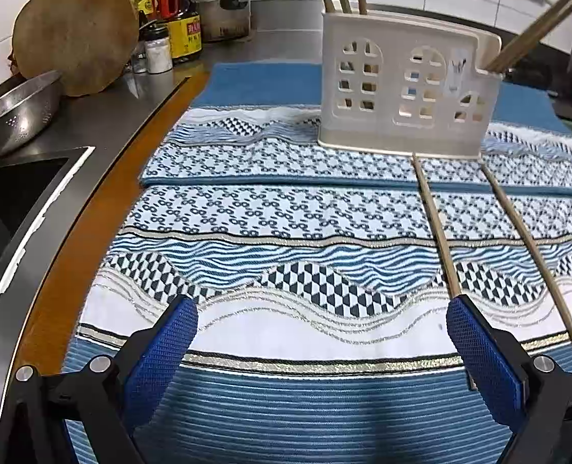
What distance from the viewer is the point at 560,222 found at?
22.6 cm

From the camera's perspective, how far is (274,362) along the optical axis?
6.85 inches

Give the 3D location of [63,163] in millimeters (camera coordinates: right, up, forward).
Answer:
(-335, 93, 371)

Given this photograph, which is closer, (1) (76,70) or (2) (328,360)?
(2) (328,360)

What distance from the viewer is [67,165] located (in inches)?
14.26

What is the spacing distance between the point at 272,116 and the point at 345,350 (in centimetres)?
29.5

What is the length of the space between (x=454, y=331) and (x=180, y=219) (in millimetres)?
225

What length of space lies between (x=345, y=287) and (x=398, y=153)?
17.7 cm

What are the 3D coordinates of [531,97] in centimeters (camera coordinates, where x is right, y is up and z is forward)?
(47.7, 26.0, 43.1)

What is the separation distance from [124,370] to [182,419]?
0.103 meters

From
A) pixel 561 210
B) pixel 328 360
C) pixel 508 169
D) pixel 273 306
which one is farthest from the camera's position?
pixel 508 169

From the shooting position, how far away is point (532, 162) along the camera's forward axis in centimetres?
29.3

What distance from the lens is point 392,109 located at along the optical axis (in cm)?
27.6

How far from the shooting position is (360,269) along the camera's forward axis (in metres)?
0.217

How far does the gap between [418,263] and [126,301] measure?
215mm

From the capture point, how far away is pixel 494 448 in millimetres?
118

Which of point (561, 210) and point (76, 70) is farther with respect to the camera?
point (76, 70)

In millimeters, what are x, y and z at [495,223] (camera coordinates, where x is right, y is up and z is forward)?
(188, 5, 237)

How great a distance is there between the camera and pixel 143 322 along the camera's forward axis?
0.192 metres

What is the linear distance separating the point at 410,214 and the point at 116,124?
0.464 metres

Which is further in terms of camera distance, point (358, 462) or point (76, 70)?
point (76, 70)

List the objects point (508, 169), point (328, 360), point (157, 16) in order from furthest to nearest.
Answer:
point (157, 16), point (508, 169), point (328, 360)

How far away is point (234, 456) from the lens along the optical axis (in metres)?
0.135
